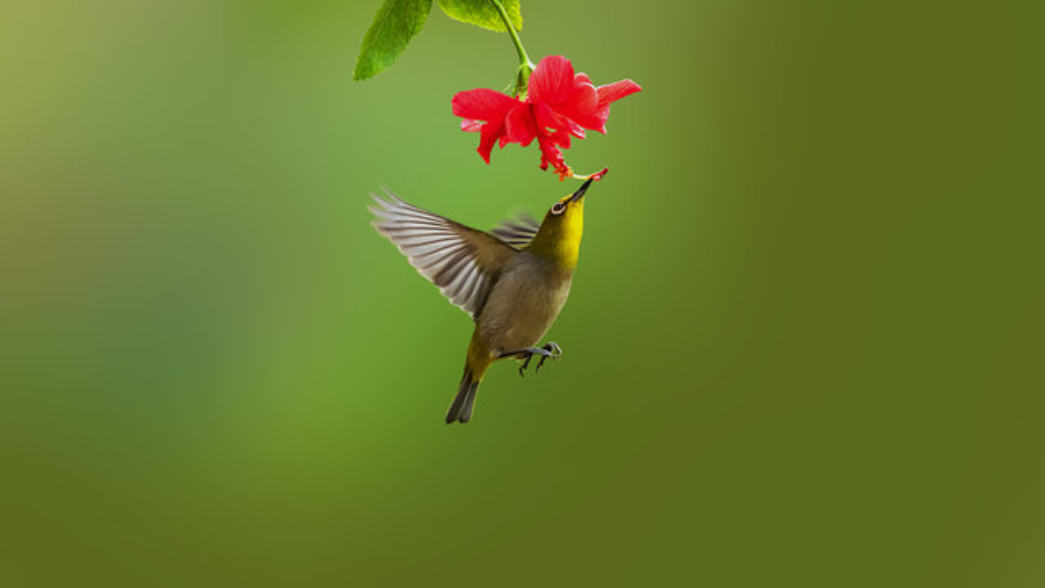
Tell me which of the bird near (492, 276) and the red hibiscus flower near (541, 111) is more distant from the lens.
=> the bird
